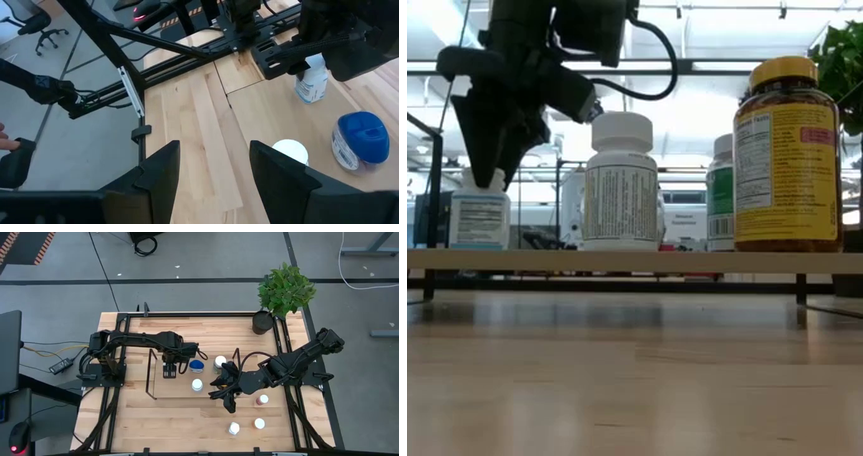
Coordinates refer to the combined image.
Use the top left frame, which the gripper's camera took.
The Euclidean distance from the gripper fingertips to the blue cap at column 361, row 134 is 0.222 m.
